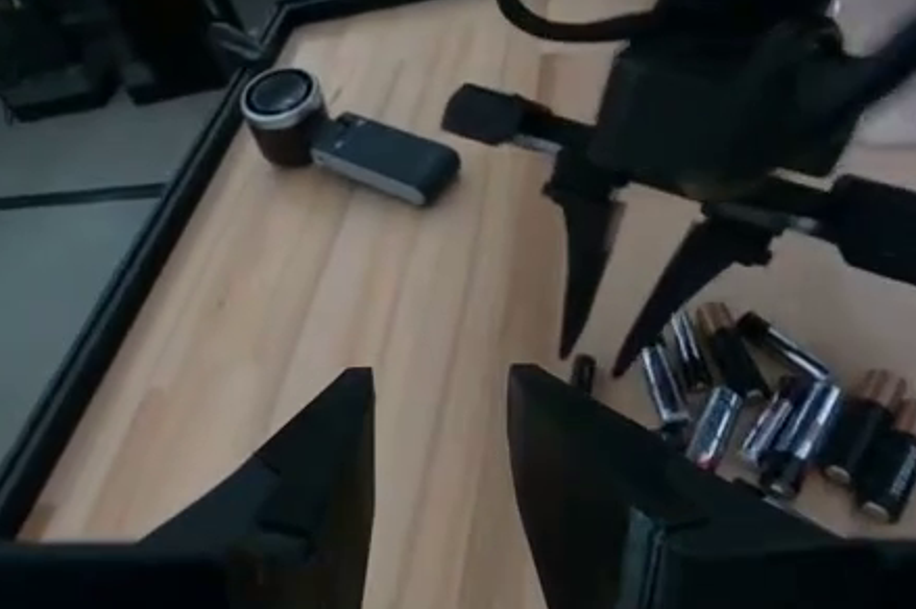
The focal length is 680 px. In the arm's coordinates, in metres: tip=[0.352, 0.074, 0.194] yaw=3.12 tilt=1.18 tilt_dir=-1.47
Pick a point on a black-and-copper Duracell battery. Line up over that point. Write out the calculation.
Black-and-copper Duracell battery: at (898, 455)
Where the gripper would land: below the picture
Offset right in the picture ≈ 0.138 m
Offset up in the picture ≈ 0.066 m
Picture right, in the arm's axes = (cos(yaw), sin(yaw)) = (cos(3.12), sin(3.12)) = (-1.000, 0.022)
Picture up, in the arm's axes = (-sin(yaw), cos(yaw)) = (-0.022, -1.000)
Move = offset right * picture right + offset up * picture up = 0.138 * (-1.000, 0.022) + 0.066 * (-0.022, -1.000) = (-0.139, -0.063) m
Target = tip + move = (0.352, 0.074) + (-0.139, -0.063) = (0.213, 0.011) m
Length of the move = sqrt((-0.139)^2 + (-0.063)^2) = 0.153 m
Already lined up (within 0.02 m)? 0.153 >= 0.02, so no
